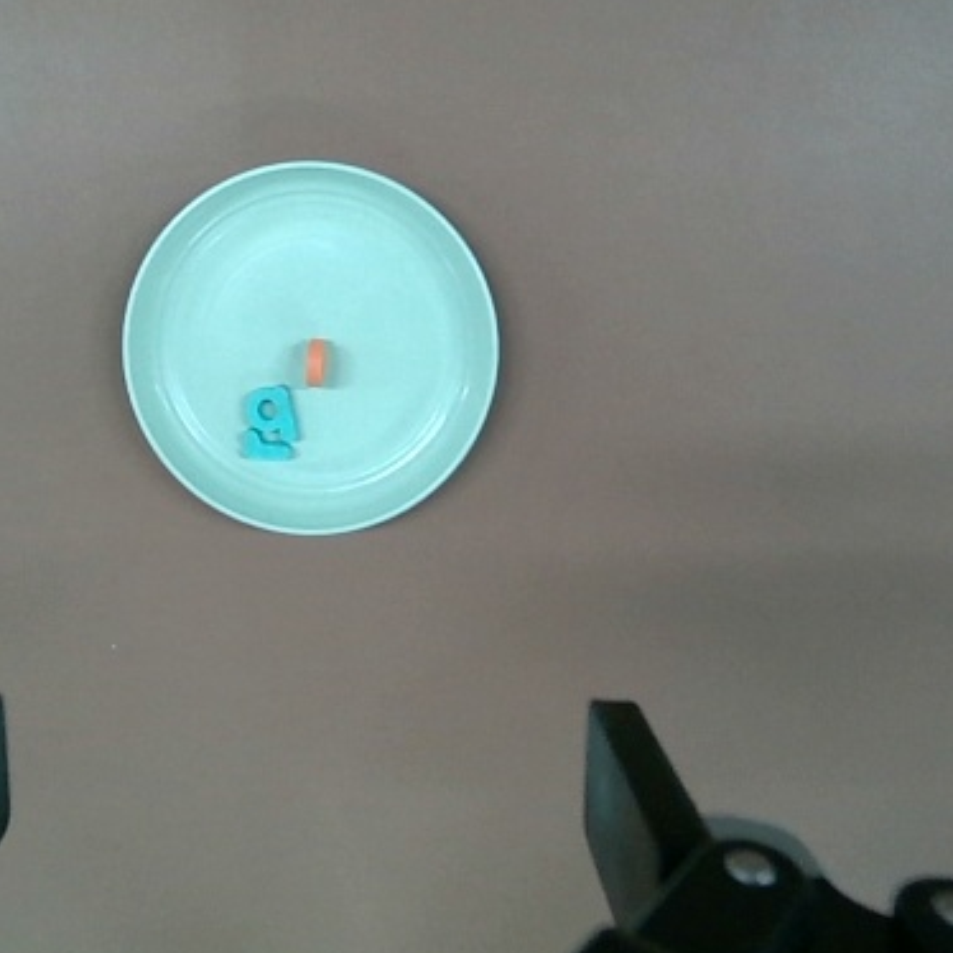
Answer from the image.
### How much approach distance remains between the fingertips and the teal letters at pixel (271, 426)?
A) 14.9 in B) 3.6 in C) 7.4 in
A

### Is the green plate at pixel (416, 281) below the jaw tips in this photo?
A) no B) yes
A

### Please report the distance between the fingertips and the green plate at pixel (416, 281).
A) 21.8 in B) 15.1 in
B

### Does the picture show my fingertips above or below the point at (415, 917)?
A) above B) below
A

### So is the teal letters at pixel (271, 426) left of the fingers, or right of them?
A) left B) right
A

